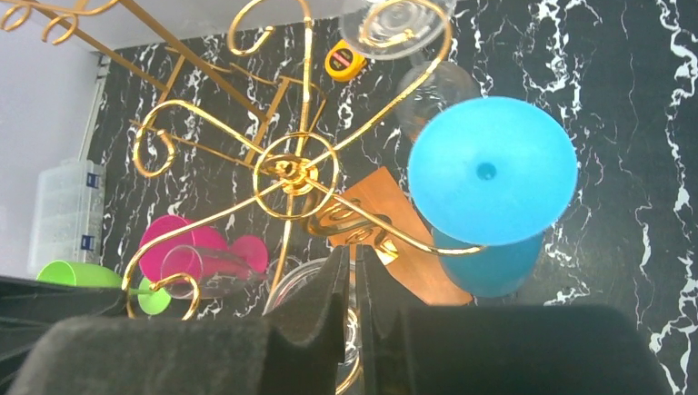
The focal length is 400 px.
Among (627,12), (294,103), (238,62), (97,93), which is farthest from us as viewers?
(97,93)

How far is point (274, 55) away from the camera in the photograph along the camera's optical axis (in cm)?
69.3

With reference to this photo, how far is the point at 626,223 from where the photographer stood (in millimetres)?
447

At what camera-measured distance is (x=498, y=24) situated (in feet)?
1.831

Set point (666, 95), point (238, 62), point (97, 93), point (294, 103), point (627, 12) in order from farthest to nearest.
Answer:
point (97, 93) > point (238, 62) > point (294, 103) > point (627, 12) > point (666, 95)

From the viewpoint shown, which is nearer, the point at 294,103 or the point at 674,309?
the point at 674,309

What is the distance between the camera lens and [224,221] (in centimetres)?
65.0

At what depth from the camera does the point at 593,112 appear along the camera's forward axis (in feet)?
1.597

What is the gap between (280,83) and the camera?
670 mm

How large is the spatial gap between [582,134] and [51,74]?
99.9cm

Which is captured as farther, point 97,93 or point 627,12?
point 97,93

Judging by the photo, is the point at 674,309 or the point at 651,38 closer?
the point at 674,309

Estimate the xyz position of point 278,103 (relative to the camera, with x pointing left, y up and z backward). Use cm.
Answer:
(11.8, 15.7, -66.4)

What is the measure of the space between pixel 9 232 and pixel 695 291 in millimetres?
1100

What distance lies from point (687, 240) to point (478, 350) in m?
0.534

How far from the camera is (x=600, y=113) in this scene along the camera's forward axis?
48.4 centimetres

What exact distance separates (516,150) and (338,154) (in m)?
0.429

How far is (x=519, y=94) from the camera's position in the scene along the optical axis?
0.525m

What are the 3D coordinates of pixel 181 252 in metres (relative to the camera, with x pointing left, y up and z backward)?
(0.174, -0.058, -0.411)

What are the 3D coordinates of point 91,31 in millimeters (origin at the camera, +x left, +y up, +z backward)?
(526, 339, -810)

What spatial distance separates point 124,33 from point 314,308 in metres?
0.910

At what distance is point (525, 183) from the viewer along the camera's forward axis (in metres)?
0.182

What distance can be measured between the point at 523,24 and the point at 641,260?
13.51 inches
